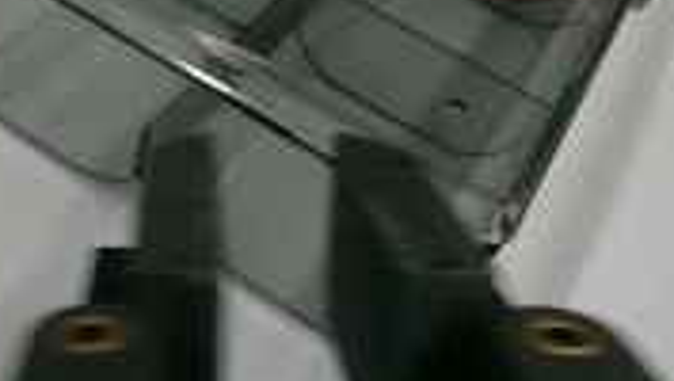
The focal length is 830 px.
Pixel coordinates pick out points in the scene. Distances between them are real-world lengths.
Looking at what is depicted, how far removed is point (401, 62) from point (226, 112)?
0.311ft

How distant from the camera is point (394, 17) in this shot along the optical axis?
229 mm

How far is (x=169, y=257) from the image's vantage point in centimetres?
7.9

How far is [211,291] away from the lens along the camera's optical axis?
3.01 inches

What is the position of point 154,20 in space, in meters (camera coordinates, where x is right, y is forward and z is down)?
(-0.031, 0.136, -0.029)

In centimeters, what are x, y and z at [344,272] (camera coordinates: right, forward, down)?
(0.0, 9.7, 0.9)

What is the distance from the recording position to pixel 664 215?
21.4cm

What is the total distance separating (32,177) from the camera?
0.17m

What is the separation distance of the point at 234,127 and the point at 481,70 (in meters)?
0.11

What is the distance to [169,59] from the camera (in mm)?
135

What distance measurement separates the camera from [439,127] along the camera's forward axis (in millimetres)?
209

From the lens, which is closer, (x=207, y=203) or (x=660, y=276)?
(x=207, y=203)

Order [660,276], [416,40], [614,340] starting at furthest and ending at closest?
[416,40] → [660,276] → [614,340]

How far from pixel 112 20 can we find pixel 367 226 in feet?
0.23

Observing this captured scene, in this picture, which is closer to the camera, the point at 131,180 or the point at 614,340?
the point at 614,340

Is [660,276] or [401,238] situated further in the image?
[660,276]

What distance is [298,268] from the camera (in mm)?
155

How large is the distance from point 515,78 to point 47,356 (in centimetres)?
18.2

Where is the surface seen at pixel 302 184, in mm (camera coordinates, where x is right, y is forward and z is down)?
(-6, 129, -1)

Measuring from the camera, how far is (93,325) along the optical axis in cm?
7.0

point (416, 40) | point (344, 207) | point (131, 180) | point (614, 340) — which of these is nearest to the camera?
point (614, 340)

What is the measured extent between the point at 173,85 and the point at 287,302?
0.171ft
